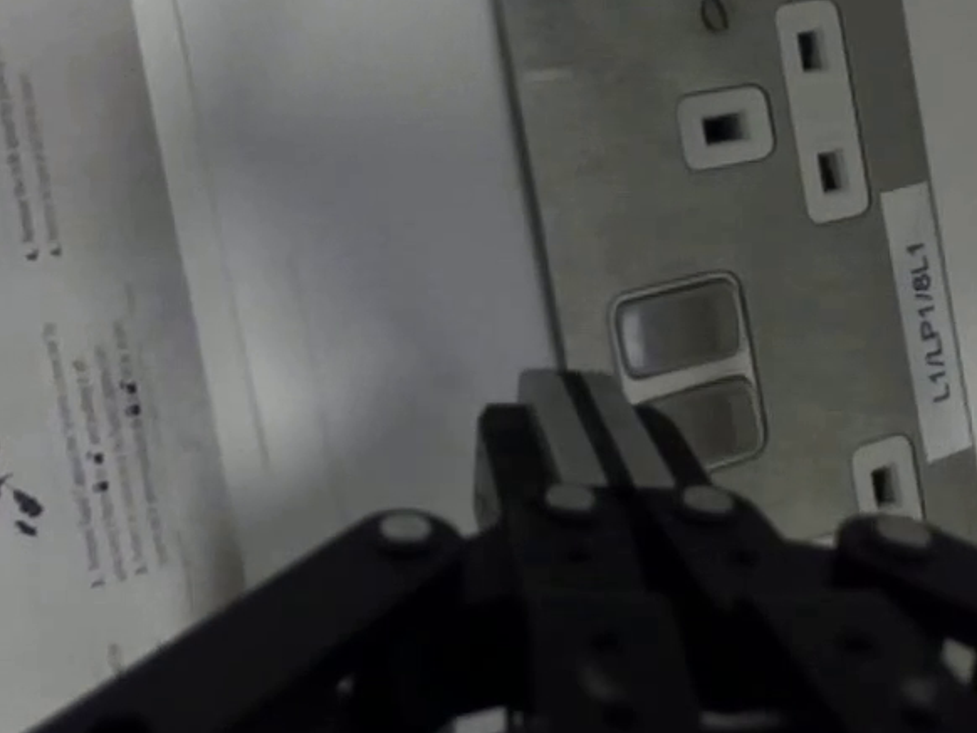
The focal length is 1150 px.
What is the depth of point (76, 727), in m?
0.092
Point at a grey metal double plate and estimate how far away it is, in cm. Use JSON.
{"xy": [709, 71], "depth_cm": 20.0}
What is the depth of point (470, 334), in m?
0.184
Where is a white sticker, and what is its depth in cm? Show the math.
Position in the image: (910, 218)
Edge pixels: (904, 188), (951, 456)
Apparent span = √((951 - 904)² + (456 - 188)²) = 272 px
Real span ≈ 5.2 cm
Depth = focal length · real span / apparent span = 1150 · 5.2 / 272 = 22.0 cm
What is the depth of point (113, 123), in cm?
16.3
